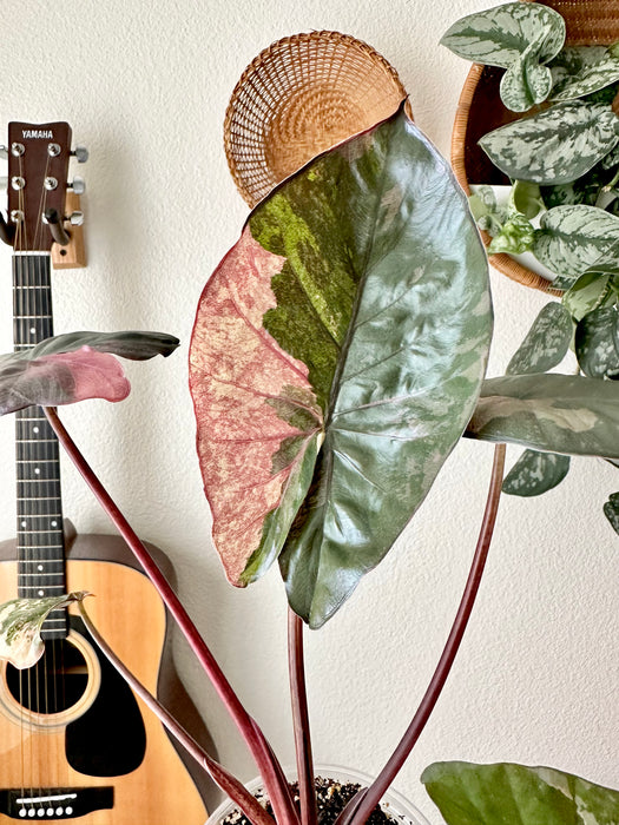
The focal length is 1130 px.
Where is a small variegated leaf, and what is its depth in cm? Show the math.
Pixel: (526, 79)
Opposite edges: (514, 111), (545, 30)
Size in pixels = √((545 - 514)² + (111 - 30)²) = 87 px
Actual size ≈ 9.2 cm
Distance from the camera = focal length · actual size / size in pixels = 1130 · 9.2 / 87 = 119.5 cm
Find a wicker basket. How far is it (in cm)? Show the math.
Pixel: (304, 105)
Opposite edges: (229, 159), (377, 53)
Size in pixels = √((377 - 229)² + (159 - 53)²) = 182 px
Actual size ≈ 22.0 cm
Distance from the camera = focal length · actual size / size in pixels = 1130 · 22.0 / 182 = 136.6 cm
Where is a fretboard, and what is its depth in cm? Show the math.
Pixel: (38, 450)
Opposite edges: (27, 256), (45, 634)
Size in pixels = √((45 - 27)² + (634 - 256)²) = 378 px
Actual size ≈ 44.2 cm
Distance from the camera = focal length · actual size / size in pixels = 1130 · 44.2 / 378 = 132.1 cm
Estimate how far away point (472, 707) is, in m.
1.506
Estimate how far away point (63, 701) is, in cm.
136.3
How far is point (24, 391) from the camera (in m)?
0.808
